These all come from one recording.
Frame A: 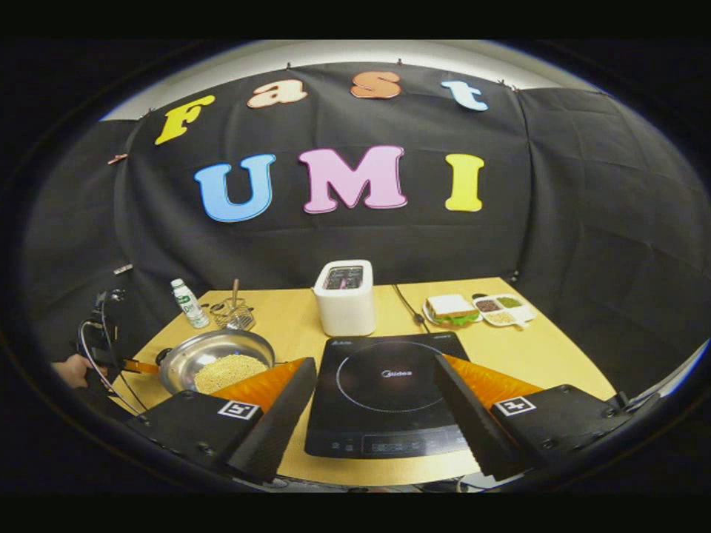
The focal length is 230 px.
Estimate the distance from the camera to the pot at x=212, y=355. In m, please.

0.398

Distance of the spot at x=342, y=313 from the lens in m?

0.465

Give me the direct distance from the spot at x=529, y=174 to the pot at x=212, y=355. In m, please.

1.347

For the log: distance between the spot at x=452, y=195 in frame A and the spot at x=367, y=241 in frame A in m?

0.374

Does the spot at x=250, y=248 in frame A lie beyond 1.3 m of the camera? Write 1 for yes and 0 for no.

0

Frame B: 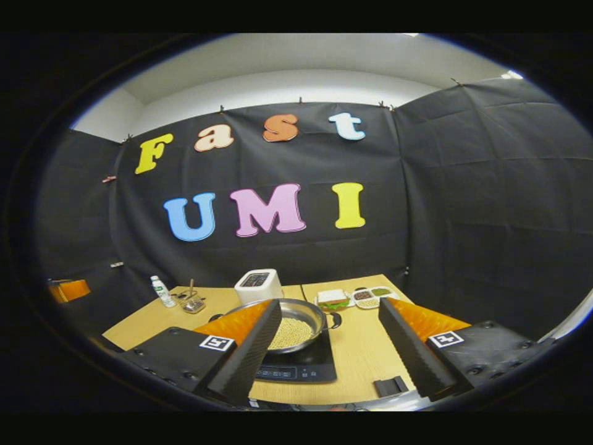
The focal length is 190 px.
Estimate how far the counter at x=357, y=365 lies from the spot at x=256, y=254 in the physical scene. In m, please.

0.754

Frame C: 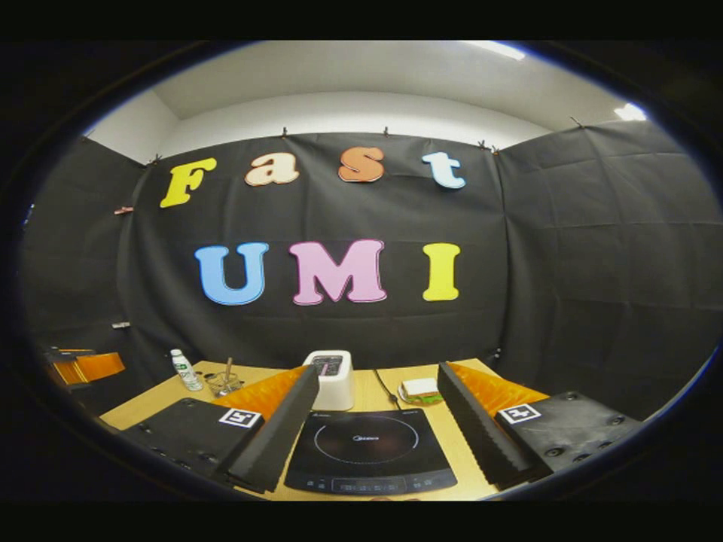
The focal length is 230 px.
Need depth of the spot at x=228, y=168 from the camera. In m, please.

0.796

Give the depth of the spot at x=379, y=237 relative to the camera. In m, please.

0.864

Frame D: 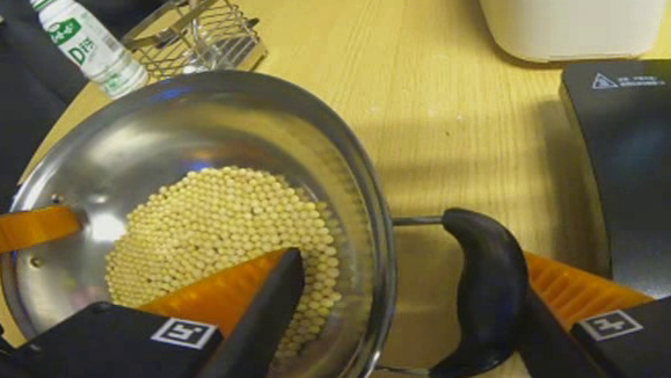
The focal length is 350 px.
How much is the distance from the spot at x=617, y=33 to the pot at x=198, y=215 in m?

0.323

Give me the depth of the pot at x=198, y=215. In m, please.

0.220

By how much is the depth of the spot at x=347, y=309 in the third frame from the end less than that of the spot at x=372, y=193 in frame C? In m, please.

0.312

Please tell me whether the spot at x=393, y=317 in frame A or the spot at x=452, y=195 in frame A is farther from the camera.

spot at x=452, y=195 in frame A

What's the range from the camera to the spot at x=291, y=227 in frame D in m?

0.195

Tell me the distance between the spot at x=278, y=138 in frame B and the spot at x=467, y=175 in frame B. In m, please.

0.940

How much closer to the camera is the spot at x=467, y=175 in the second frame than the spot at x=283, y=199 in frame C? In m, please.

0.323

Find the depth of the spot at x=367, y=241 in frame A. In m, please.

0.808

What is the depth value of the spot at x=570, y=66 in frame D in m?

0.158

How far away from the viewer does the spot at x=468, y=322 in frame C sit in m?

0.910

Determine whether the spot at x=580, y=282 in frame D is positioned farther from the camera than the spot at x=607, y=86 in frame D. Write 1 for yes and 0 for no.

0

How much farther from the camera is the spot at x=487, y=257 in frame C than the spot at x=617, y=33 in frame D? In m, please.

0.751

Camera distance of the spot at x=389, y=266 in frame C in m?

0.865

